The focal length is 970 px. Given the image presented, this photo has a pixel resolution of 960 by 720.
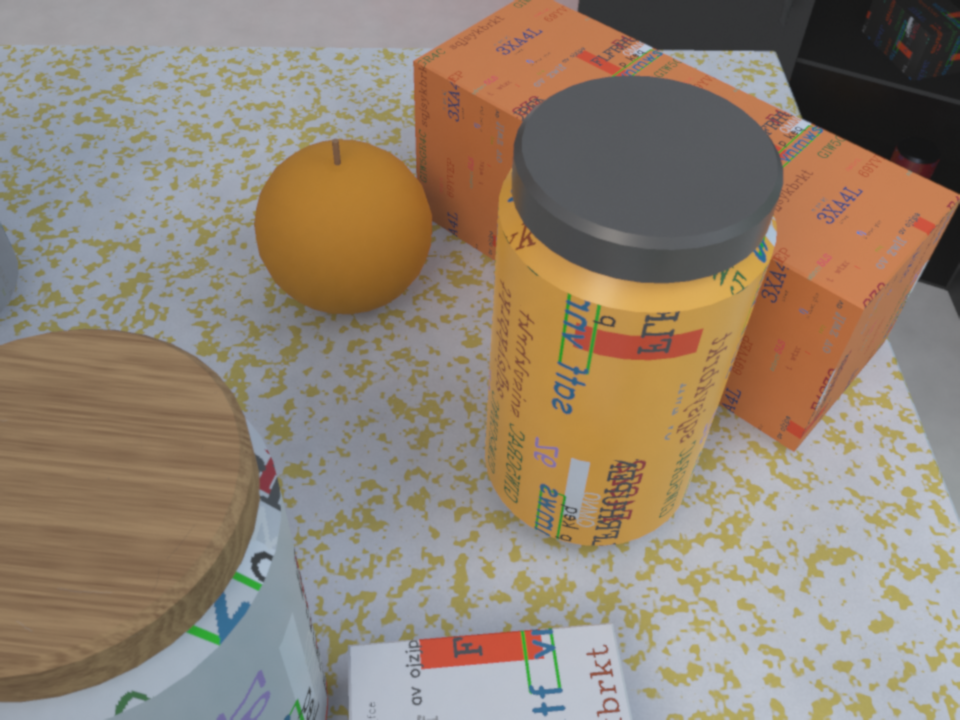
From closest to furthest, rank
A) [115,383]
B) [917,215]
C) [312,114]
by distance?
[115,383] < [917,215] < [312,114]

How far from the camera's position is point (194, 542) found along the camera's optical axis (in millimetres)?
176

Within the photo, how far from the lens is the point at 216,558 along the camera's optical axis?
0.176 metres

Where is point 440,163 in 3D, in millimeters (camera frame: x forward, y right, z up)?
(399, -16, 80)

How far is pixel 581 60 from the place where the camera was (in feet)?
1.228

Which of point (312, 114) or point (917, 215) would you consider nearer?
point (917, 215)

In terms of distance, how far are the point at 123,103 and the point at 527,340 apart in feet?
1.015

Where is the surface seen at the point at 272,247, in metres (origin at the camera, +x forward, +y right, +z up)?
(0.356, -0.076, 0.041)

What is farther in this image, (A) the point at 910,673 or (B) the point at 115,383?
(A) the point at 910,673

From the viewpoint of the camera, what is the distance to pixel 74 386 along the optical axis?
0.198 metres

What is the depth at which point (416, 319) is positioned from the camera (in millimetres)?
391

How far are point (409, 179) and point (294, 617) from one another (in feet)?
0.627

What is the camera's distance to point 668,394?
0.856ft

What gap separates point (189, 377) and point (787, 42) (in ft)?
4.182

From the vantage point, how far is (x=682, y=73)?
14.59 inches

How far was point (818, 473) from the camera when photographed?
0.349 m

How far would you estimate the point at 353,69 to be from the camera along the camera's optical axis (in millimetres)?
500

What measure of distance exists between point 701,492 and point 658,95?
14.8cm

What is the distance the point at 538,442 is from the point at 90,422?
0.444 feet

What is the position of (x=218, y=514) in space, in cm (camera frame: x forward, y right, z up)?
(18.0, -4.8, -2.9)

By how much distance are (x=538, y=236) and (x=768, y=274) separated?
0.109m

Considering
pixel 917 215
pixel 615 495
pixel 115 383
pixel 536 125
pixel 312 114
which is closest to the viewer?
pixel 115 383

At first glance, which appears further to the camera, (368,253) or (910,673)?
(368,253)
